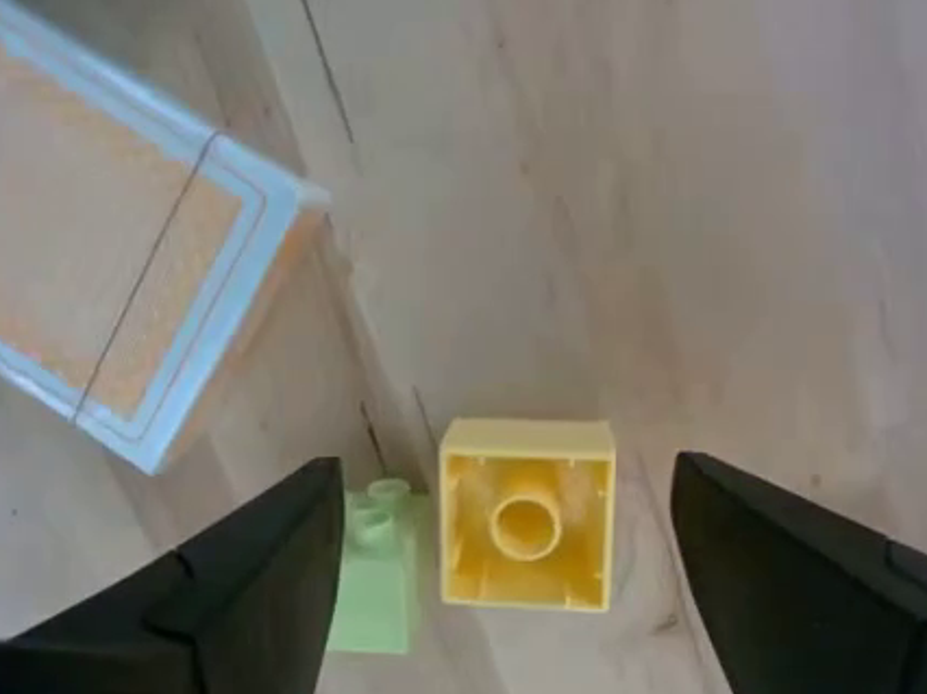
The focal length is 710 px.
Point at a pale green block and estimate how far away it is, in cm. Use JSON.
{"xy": [375, 586], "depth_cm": 13.0}
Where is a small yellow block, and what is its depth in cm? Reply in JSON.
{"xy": [525, 516], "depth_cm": 13.2}
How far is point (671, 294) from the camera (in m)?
0.140
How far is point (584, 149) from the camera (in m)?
0.136
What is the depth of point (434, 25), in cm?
13.5
